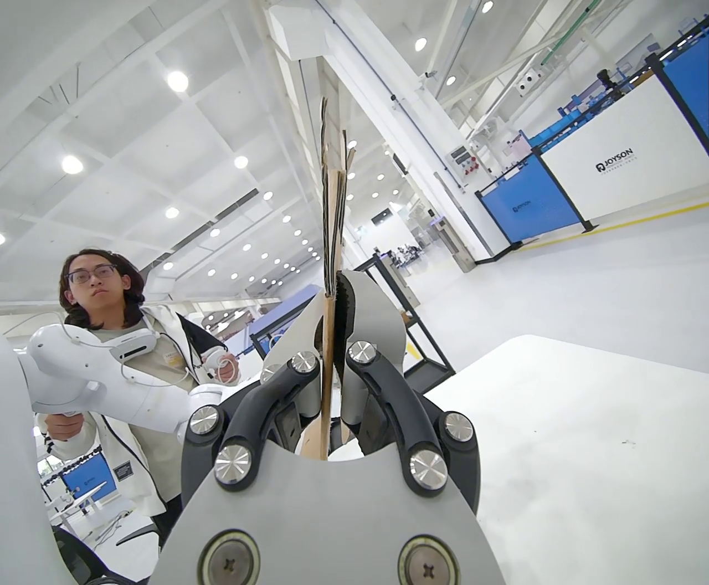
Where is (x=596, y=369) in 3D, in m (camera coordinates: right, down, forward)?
(0.407, 0.124, 0.389)

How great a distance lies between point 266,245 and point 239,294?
1.157 m

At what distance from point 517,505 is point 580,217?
12.474ft

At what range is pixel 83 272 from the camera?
783mm

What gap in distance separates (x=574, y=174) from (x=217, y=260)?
5.811 m

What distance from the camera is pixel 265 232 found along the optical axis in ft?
18.366

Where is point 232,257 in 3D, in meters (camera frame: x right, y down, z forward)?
(-2.178, -0.649, 5.538)

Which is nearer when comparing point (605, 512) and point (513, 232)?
point (605, 512)

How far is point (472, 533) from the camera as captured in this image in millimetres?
50

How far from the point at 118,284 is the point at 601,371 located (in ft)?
3.911

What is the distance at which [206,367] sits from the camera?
33.53 inches

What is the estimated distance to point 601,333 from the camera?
56.94 inches

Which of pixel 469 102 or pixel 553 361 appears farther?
pixel 469 102

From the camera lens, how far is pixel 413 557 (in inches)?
1.86

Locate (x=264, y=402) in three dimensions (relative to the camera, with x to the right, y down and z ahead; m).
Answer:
(-0.020, 0.031, 0.074)

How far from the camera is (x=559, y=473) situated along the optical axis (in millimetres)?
294

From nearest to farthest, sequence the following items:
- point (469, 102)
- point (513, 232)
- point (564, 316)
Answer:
point (564, 316)
point (513, 232)
point (469, 102)

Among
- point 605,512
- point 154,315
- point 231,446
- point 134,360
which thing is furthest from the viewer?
point 154,315

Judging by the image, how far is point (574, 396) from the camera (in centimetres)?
37.6

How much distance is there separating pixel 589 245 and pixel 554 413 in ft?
10.731

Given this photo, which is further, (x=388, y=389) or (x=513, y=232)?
(x=513, y=232)

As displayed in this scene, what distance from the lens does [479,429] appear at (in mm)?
446

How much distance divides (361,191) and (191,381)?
16.797 feet
